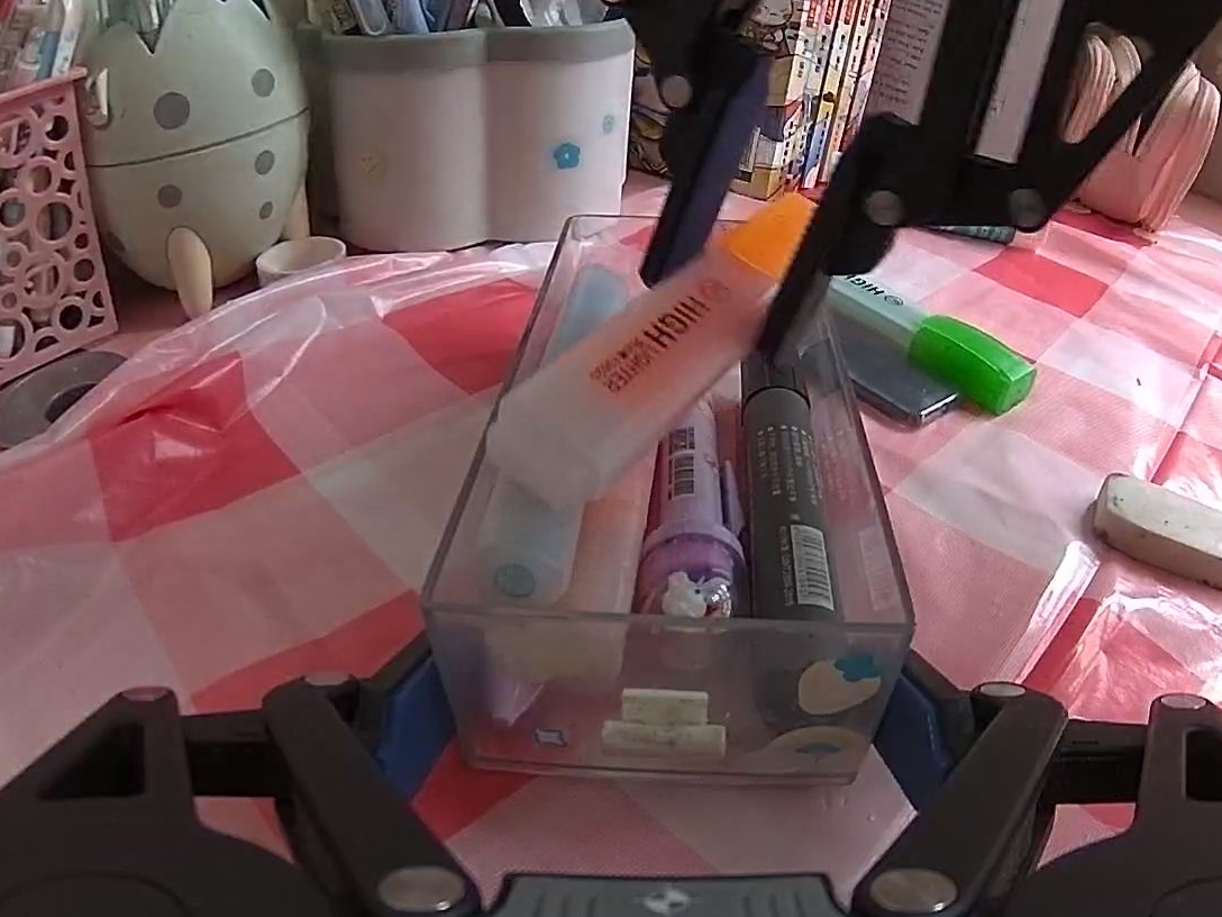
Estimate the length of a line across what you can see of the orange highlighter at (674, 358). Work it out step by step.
Real size ≈ 2.4 cm
Edges: (625, 308), (707, 392)
Size in the image = √((707 - 625)² + (392 - 308)²) = 117 px
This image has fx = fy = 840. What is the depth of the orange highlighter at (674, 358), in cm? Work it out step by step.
Depth = focal length × real size / size in the image = 840 × 2.4 / 117 = 17.2 cm
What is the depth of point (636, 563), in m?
0.148
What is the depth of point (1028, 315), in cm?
31.8
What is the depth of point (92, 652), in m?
0.142
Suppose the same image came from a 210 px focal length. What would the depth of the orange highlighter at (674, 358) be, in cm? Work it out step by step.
Depth = focal length × real size / size in the image = 210 × 2.4 / 117 = 4.3 cm
